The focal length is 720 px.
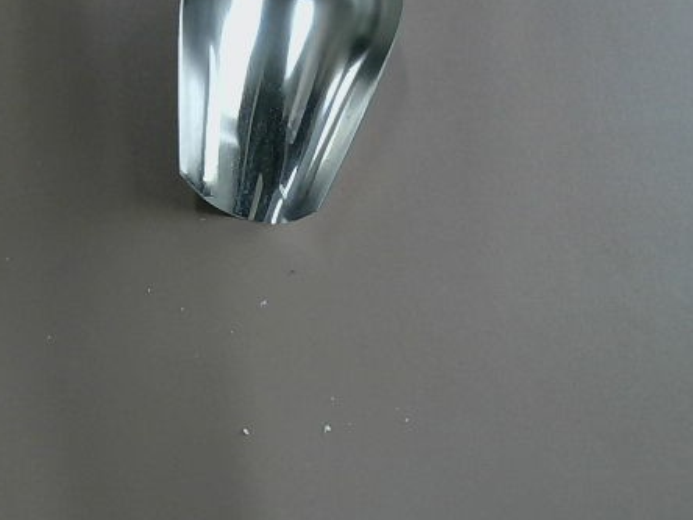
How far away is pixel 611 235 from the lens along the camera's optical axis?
348mm

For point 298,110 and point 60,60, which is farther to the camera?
point 60,60

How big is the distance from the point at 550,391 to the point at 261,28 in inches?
8.42

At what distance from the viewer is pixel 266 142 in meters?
0.327

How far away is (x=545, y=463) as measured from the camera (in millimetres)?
347

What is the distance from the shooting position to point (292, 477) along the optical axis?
0.345m

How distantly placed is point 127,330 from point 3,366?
0.063m

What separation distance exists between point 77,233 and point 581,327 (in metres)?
0.246

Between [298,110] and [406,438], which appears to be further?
[406,438]

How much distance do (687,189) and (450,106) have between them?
0.386ft

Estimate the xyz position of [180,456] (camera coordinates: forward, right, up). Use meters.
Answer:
(0.345, -0.080, -0.095)

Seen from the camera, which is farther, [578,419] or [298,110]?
[578,419]

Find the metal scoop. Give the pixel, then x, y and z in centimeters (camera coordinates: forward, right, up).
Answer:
[283, 56], at (32.0, -2.8, 9.1)

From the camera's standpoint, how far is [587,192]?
0.348 metres

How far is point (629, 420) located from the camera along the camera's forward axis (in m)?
0.347

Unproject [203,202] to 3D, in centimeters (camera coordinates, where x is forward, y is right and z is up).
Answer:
(34.6, -6.9, 2.8)

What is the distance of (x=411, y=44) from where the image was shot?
347 millimetres

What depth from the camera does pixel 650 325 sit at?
34.8 centimetres
